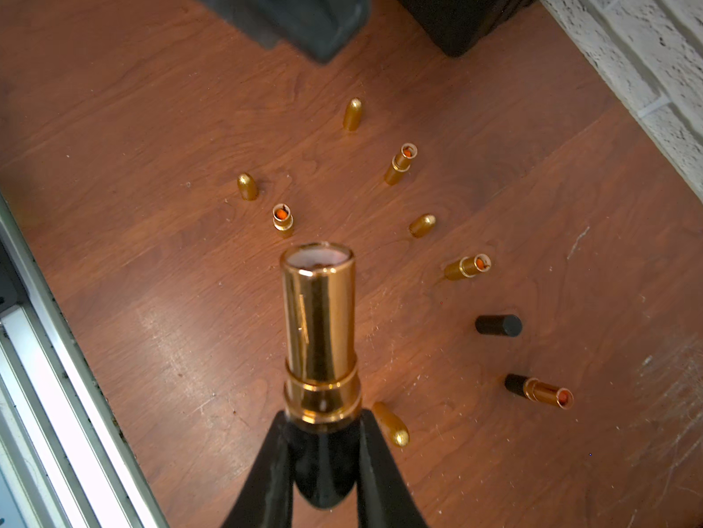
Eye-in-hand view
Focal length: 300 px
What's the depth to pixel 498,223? It's roughly 14.6 inches from the lens.
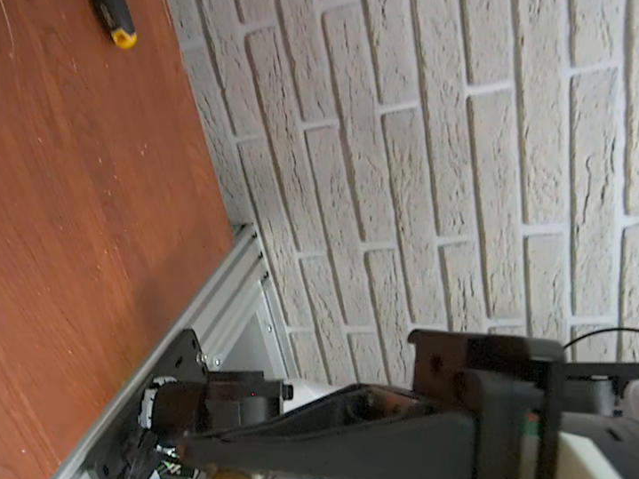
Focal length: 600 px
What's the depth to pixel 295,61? It's roughly 27.5 inches from the lens.
